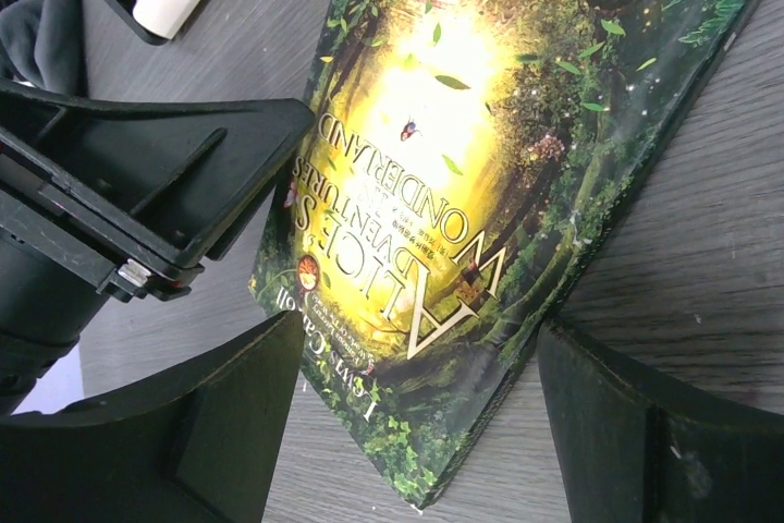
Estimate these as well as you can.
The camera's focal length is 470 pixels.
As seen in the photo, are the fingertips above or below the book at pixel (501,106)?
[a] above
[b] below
[b] below
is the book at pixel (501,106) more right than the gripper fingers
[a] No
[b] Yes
[b] Yes
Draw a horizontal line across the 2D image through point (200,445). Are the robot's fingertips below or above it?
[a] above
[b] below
[a] above
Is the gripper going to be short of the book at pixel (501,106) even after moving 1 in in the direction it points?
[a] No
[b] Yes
[b] Yes
